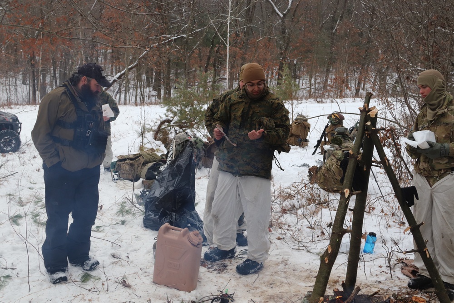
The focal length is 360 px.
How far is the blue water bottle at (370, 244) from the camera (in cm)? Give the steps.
Opposite edges: (372, 232), (367, 253)
Actual span ≈ 24.4 cm
Span in pixels = √((372 − 367)² + (253 − 232)²) = 22 px
Distance = focal length × actual span / span in pixels = 360 × 24.4 / 22 = 399.3 cm
